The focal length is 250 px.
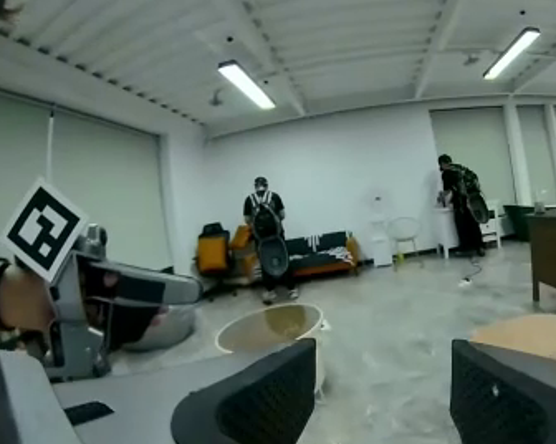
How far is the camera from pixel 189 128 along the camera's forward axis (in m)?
4.410

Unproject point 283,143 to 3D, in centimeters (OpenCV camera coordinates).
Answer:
(5.6, -134.5, 432.4)

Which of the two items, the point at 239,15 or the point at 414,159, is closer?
the point at 239,15

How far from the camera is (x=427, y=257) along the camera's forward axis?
11.307ft

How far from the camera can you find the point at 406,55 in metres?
2.526

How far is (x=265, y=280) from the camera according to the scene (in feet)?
11.537

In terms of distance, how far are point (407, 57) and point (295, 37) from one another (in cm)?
147.9

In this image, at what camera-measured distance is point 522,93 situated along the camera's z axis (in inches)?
104.49

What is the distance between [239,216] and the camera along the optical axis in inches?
181.42

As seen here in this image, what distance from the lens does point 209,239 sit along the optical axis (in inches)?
168.09

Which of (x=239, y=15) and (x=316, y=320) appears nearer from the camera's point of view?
(x=316, y=320)

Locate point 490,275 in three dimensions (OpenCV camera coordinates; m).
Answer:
(2.244, 0.622, 2.009)

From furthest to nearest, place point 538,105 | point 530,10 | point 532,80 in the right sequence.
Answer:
point 538,105, point 532,80, point 530,10

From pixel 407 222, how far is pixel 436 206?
0.546m

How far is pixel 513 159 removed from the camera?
9.661 feet

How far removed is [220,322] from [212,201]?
96.26 inches

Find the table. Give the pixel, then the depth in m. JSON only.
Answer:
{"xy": [517, 332], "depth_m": 0.579}

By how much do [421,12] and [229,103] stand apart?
302.8 cm
